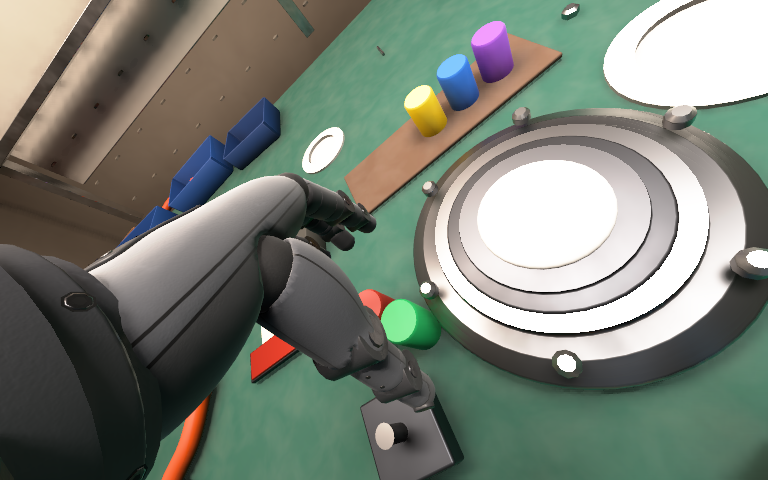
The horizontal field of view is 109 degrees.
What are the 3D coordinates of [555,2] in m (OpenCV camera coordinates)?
(0.264, -0.365, 0.424)

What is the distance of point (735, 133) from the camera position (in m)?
0.24

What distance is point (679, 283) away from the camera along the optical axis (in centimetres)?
19.8

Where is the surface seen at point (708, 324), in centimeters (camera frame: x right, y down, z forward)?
(22.4, 5.8, 19.1)

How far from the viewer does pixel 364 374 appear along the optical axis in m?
0.11

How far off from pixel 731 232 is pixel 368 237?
1.201ft

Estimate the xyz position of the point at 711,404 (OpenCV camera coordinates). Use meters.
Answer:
(0.228, 0.115, 0.192)

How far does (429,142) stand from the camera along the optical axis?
1.437 feet

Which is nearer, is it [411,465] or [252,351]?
[411,465]

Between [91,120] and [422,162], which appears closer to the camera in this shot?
[422,162]

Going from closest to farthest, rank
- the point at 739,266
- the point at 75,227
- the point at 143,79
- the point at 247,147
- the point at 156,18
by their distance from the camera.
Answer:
the point at 739,266
the point at 247,147
the point at 156,18
the point at 143,79
the point at 75,227

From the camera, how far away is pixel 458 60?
1.266ft

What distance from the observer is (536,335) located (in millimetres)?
239

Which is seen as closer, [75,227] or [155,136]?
[155,136]

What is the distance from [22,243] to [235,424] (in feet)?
8.84

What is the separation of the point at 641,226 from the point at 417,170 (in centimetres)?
27.7

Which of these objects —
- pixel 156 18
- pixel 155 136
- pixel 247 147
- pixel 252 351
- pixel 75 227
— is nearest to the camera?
pixel 252 351

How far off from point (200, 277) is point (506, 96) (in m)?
0.45

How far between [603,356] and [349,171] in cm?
46.2

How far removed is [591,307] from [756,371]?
10.1cm

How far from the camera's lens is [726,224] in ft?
0.67

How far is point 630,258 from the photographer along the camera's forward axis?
21.4 centimetres

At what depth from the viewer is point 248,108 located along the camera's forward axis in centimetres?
206.3
